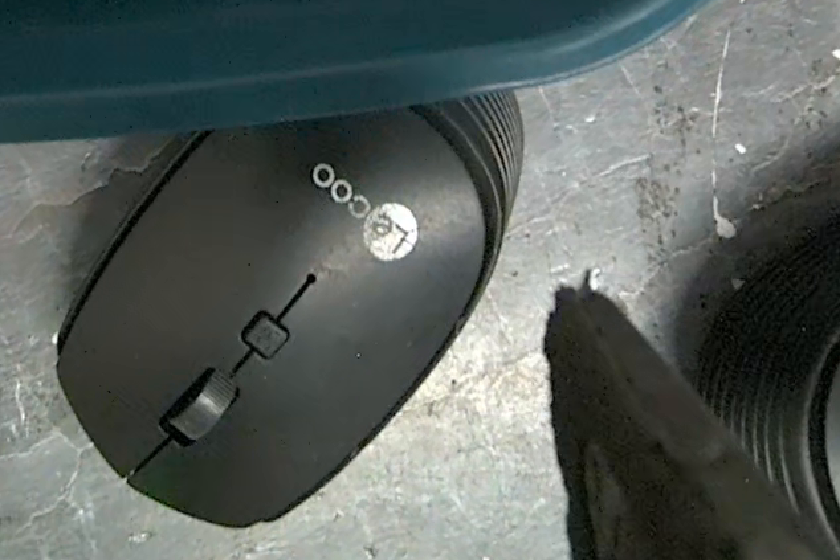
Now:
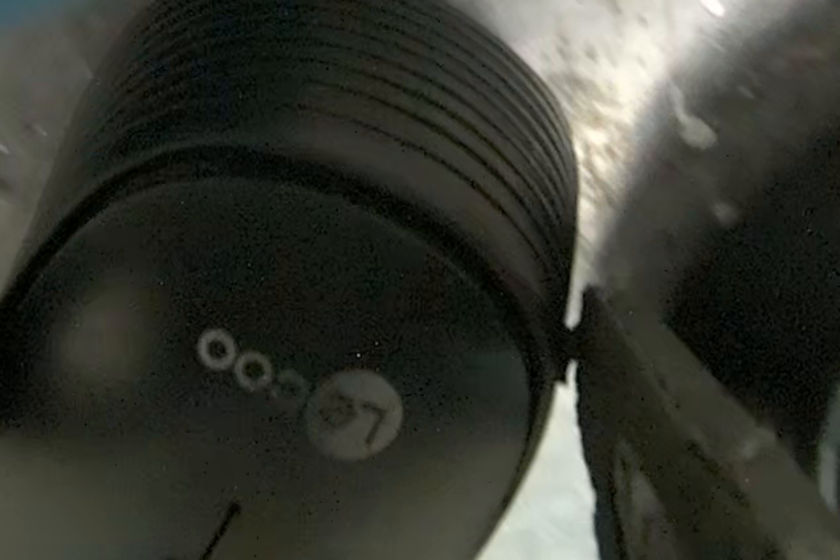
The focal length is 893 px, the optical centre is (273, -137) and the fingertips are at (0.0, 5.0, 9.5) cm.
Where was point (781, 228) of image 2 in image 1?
[776, 284]
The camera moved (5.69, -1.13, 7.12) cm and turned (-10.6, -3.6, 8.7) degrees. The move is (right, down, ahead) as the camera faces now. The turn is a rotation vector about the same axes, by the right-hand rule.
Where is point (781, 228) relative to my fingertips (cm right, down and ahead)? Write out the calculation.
Match in image 1: (776, 284)
Lens distortion: small, but non-square pixels can throw off triangulation
Depth by eye ≈ 10.0 cm
Right of the camera ≈ 5.7 cm
Down from the camera ≈ 3.8 cm
Offset = (right, down, depth) − fingertips = (5.7, 3.8, 10.0) − (0.0, 5.0, 9.5) = (5.7, -1.2, 0.5) cm
Would the fingertips close on that exact spot? no
